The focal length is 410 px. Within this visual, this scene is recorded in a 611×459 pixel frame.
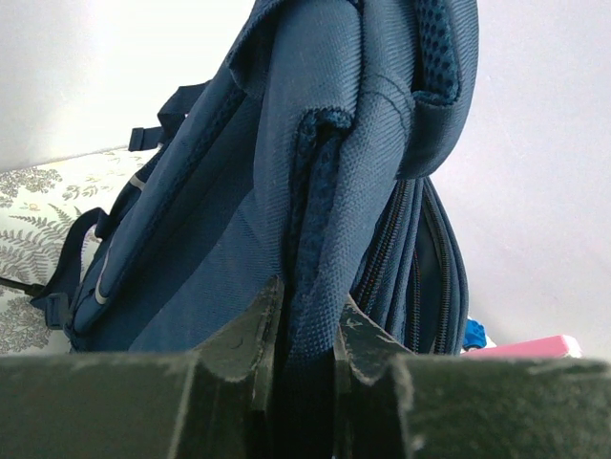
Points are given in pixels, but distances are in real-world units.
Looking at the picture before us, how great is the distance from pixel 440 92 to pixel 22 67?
47.3 cm

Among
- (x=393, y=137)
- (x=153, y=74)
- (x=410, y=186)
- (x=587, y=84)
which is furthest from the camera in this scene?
(x=587, y=84)

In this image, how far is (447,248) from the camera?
0.617ft

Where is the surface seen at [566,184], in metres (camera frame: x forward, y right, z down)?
(0.699, 0.453, -0.079)

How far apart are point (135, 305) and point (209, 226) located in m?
0.094

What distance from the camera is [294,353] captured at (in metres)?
0.091

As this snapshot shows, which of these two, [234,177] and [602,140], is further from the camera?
[602,140]

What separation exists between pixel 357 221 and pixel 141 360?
0.070m

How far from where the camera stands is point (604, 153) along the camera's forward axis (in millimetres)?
656

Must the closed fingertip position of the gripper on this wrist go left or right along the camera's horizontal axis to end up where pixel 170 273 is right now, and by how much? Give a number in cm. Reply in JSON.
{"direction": "left", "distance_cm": 7.0}

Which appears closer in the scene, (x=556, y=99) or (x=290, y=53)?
(x=290, y=53)

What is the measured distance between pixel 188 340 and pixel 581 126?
73.6cm

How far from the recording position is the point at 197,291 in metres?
0.170

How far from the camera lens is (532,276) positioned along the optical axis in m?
0.781

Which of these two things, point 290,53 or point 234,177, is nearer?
point 290,53

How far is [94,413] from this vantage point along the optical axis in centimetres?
3.2

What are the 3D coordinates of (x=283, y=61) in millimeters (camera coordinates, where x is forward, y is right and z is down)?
(109, -6, -44)

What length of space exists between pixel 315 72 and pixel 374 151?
0.078ft

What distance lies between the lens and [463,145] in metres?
0.773

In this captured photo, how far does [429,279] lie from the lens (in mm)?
183

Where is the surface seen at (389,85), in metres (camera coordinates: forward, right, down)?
(0.100, 0.020, -0.035)

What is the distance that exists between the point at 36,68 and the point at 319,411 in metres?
0.495

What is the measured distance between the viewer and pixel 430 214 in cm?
18.8

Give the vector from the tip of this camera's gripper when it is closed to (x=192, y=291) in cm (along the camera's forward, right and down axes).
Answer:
(2.5, -4.9, 0.6)

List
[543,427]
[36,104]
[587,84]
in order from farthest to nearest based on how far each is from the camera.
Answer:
[587,84]
[36,104]
[543,427]

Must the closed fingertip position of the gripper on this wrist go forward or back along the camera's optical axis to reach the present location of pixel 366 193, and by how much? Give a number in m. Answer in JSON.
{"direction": "back", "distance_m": 0.050}

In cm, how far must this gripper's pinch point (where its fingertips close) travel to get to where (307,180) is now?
5.7
